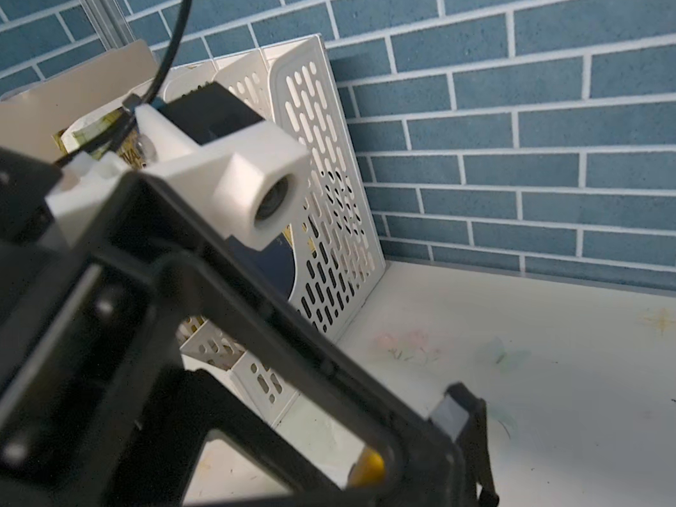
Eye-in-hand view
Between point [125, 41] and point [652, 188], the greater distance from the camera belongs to point [125, 41].
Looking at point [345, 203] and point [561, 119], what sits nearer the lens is point [561, 119].
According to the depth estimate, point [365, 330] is 0.510 m from the camera.
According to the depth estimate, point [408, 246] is 0.616 m from the camera.
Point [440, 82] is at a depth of 0.458 m.
